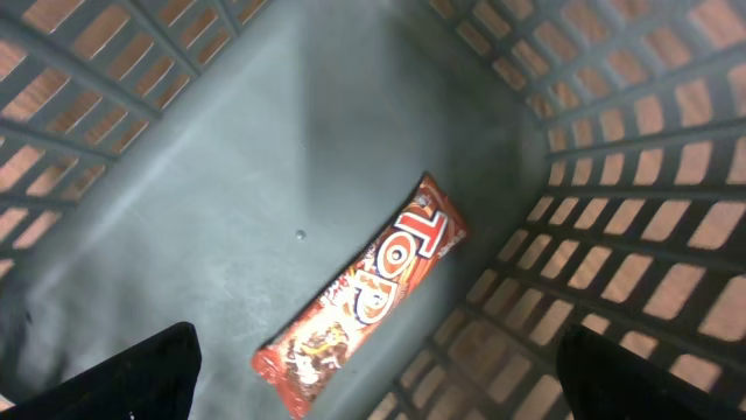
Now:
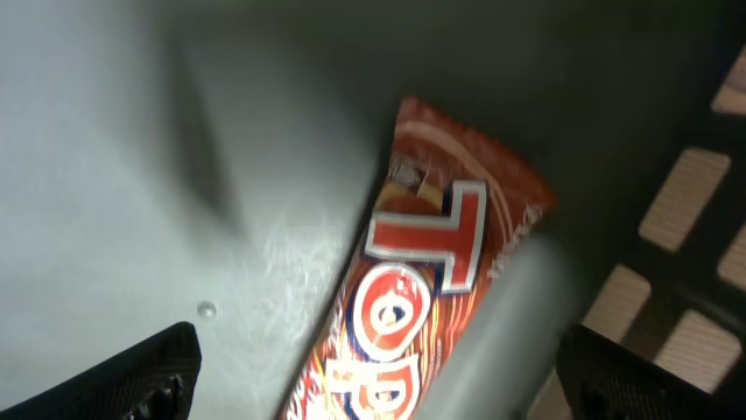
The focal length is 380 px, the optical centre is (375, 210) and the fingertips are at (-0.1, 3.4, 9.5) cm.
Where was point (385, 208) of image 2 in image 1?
[409, 210]
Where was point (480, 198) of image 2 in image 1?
[445, 220]
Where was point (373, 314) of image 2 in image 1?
[389, 252]
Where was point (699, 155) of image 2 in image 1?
[520, 232]
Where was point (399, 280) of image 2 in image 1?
[405, 240]
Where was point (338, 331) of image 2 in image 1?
[370, 257]
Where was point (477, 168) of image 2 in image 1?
[446, 210]
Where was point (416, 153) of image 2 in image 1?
[427, 195]
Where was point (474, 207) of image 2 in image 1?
[442, 222]
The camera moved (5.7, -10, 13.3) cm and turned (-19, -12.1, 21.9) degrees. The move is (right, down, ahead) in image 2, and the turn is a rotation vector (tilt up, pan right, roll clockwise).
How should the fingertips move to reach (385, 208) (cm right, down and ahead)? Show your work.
Match in image 1: (409, 210)
Lens distortion: small
With the camera's turn undone = (409, 210) rotated by (19, 12.1, -21.9) degrees = (468, 48)
Disparity in y = 48 − 208 = -160 px
Pixels from centre = 48 − 210 = -162 px
Depth = (focal length × move down − pixels from centre × move ahead) / disparity = (380 × (-10) − (-162) × 13.3) / (-160) = (-3800 − (-2154.6)) / (-160) = -1645.4 / (-160) = 10.3 cm
Right of the camera = (x − centre x) × depth / focal length = (385 − 375) × 10.3 / 380 = 0.3 cm
Down from the camera = (y − centre y) × depth / focal length = (208 − 210) × 10.3 / 380 = -0.1 cm
Offset = (right, down, depth) − fingertips = (0.3, -0.1, 10.3) − (-0.1, 3.4, 9.5) = (0.4, -3.5, 0.8) cm
If I closed now, would that point be between the fingertips? no
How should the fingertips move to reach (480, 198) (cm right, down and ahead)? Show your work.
Match in image 1: (445, 220)
Lens distortion: small
With the camera's turn undone = (445, 220) rotated by (19, 12.1, -21.9) degrees = (511, 41)
Disparity in y = 41 − 198 = -157 px
Pixels from centre = 41 − 210 = -169 px
Depth = (focal length × move down − pixels from centre × move ahead) / disparity = (380 × (-10) − (-169) × 13.3) / (-157) = (-3800 − (-2247.7)) / (-157) = -1552.3 / (-157) = 9.9 cm
Right of the camera = (x − centre x) × depth / focal length = (480 − 375) × 9.9 / 380 = 2.7 cm
Down from the camera = (y − centre y) × depth / focal length = (198 − 210) × 9.9 / 380 = -0.3 cm
Offset = (right, down, depth) − fingertips = (2.7, -0.3, 9.9) − (-0.1, 3.4, 9.5) = (2.8, -3.7, 0.4) cm
If I closed now, would that point be between the fingertips? no
